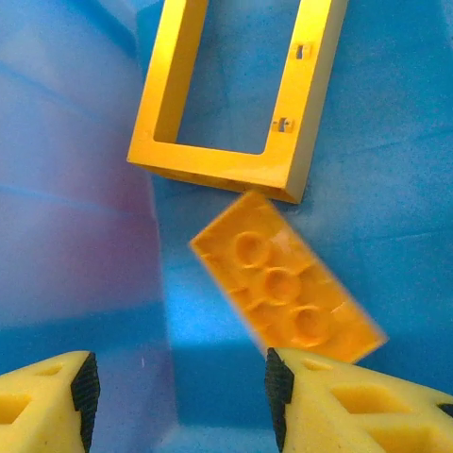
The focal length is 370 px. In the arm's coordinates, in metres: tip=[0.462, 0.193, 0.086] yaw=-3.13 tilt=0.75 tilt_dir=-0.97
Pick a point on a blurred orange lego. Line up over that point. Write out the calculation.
Blurred orange lego: at (283, 284)
Going straight down, the gripper lands at: (254, 335)
Offset right in the image ≈ 0.017 m
Offset up in the image ≈ 0.021 m
Image right, in the arm's axes = (cos(yaw), sin(yaw)) = (cos(-3.13), sin(-3.13)) = (-1.000, -0.012)
Image up, in the arm's axes = (-sin(yaw), cos(yaw)) = (0.012, -1.000)
Move = offset right × image right + offset up × image up = 0.017 × (-1.000, -0.012) + 0.021 × (0.012, -1.000) = (-0.017, -0.021) m
Goal = tip + move = (0.462, 0.193) + (-0.017, -0.021) = (0.445, 0.172) m
Length of the move = √((-0.017)² + (-0.021)²) = 0.027 m
Lined up before the move (within 0.02 m)? 0.027 ≥ 0.02, so no
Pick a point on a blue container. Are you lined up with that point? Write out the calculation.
Blue container: at (15, 209)
Going straight down, the gripper lands at: (254, 335)
Offset right in the image ≈ -0.045 m
Offset up in the image ≈ 0.044 m
Image right, in the arm's axes = (cos(yaw), sin(yaw)) = (cos(-3.13), sin(-3.13)) = (-1.000, -0.012)
Image up, in the arm's axes = (-sin(yaw), cos(yaw)) = (0.012, -1.000)
Move = offset right × image right + offset up × image up = -0.045 × (-1.000, -0.012) + 0.044 × (0.012, -1.000) = (0.046, -0.043) m
Goal = tip + move = (0.462, 0.193) + (0.046, -0.043) = (0.508, 0.150) m
Length of the move = √(0.046² + (-0.043)²) = 0.063 m
Lined up (within 0.02 m)? 0.063 ≥ 0.02, so no
